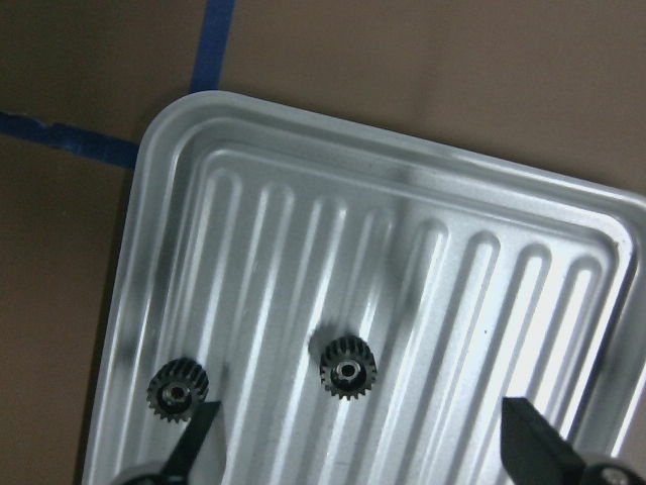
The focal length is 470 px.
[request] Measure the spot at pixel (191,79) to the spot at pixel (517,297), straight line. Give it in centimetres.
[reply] 14.7 cm.
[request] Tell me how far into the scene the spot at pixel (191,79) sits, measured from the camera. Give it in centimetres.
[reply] 17.1 cm.
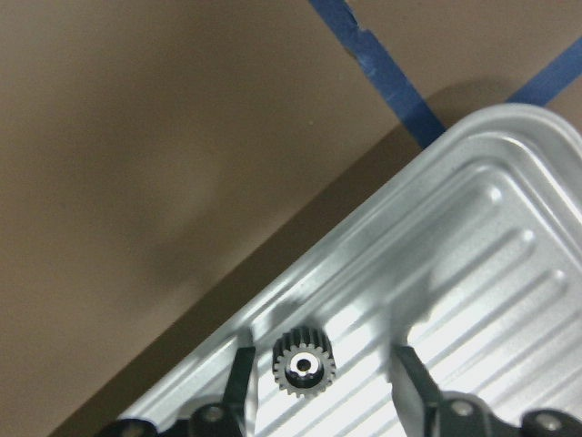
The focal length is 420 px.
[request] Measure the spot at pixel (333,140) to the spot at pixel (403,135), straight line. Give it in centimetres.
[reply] 2.3 cm.
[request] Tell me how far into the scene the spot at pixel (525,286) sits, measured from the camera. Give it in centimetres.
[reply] 15.0 cm.
